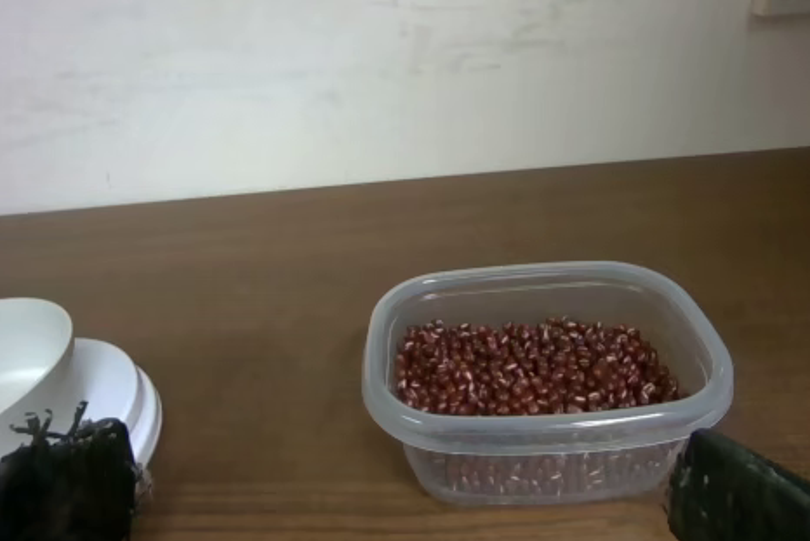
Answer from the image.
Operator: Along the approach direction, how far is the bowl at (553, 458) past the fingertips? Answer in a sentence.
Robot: Measured along the approach axis, the fingertips are short of the bowl at (553, 458) by 10.6 centimeters.
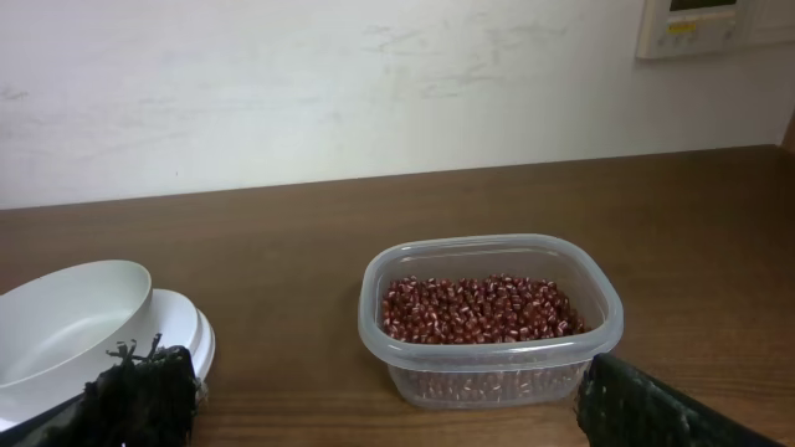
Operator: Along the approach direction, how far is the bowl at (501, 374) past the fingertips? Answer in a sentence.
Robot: Measured along the approach axis, the fingertips are short of the bowl at (501, 374) by 10.6 centimeters.
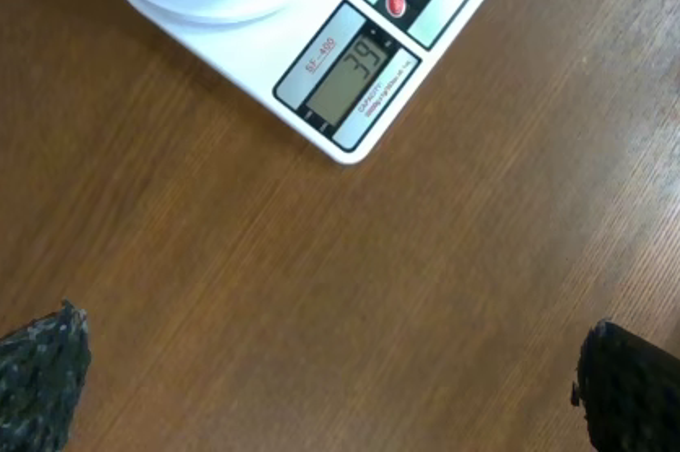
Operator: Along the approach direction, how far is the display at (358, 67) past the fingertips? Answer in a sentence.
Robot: Measured along the approach axis, the fingertips are short of the display at (358, 67) by 21.6 centimeters.
